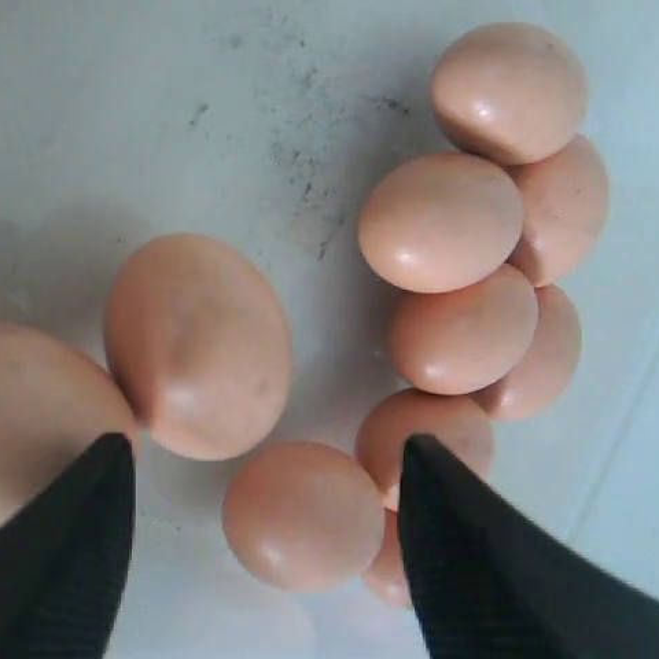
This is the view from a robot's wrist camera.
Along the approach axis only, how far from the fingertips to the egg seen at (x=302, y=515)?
5.4 cm ahead.
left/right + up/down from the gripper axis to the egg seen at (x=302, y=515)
You'd move 0.8 cm to the right and 5.0 cm down.
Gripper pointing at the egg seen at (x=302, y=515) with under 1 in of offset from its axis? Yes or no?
No.
